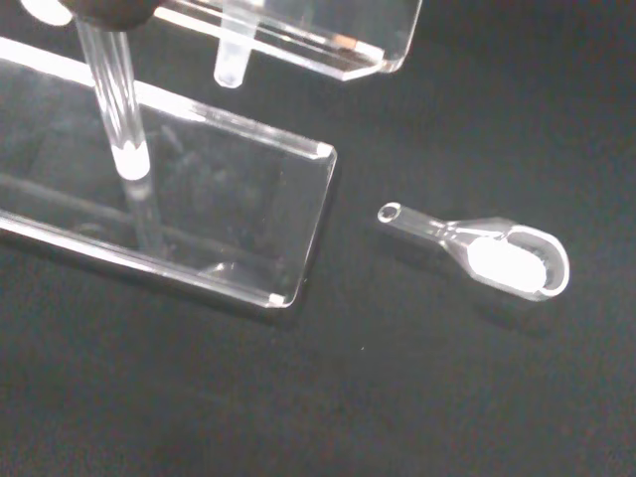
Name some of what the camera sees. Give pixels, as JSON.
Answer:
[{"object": "clear scoop", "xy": [488, 248]}]

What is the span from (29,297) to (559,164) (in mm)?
303

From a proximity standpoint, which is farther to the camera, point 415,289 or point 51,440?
point 415,289

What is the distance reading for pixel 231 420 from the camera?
0.936ft

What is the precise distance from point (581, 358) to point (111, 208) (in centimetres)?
26.0

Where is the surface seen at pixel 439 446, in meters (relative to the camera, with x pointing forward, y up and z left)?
(0.298, -0.101, -0.058)

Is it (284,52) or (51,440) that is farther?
(51,440)

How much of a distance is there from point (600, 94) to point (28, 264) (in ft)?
1.16

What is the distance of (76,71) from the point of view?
334 mm

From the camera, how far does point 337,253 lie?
1.066 ft

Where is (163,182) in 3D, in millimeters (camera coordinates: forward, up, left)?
(320, 30, 83)

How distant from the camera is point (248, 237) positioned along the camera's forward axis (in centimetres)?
31.8

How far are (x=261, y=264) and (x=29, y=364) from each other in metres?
0.12

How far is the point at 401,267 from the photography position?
12.94 inches

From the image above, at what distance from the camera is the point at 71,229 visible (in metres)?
0.30

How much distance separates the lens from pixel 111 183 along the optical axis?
315mm

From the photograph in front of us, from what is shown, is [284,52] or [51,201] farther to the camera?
[51,201]

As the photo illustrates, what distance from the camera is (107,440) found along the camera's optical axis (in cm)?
27.3
